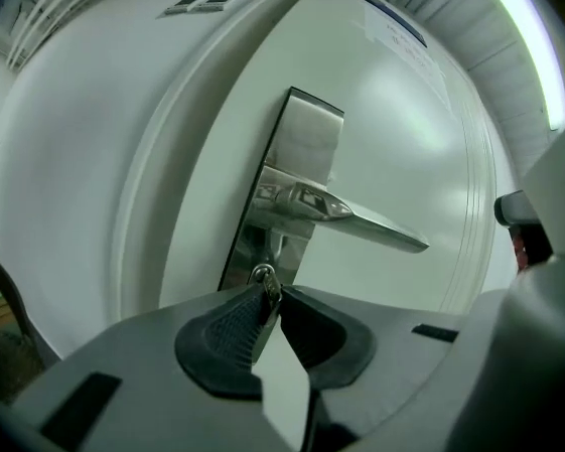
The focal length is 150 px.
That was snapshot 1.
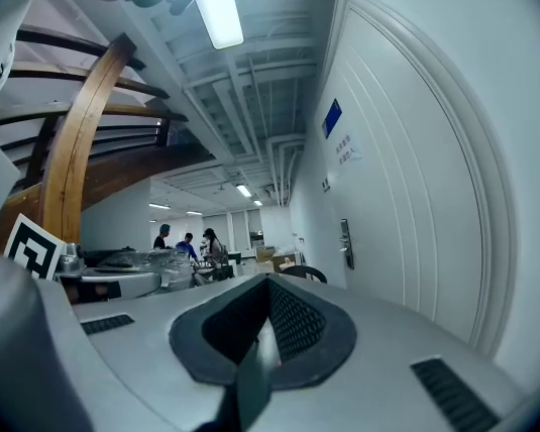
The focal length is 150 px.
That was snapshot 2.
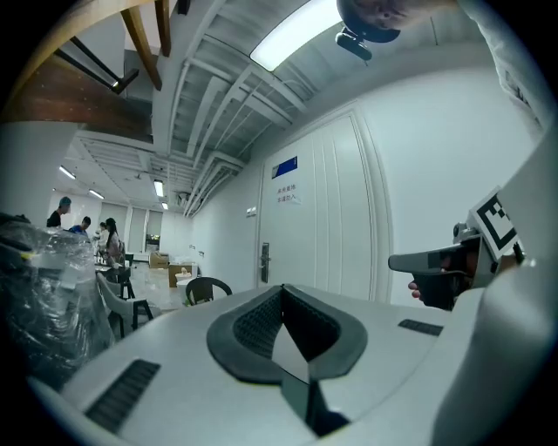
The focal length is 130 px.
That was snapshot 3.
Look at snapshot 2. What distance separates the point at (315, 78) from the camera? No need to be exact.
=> 925mm
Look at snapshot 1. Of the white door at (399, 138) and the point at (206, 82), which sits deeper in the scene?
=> the white door at (399, 138)
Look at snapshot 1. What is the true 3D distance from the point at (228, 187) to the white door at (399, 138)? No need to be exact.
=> 238mm
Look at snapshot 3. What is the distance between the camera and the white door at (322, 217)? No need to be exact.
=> 798mm
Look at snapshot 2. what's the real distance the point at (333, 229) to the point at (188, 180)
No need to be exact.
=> 3070mm
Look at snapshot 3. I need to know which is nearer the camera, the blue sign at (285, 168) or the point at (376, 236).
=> the point at (376, 236)
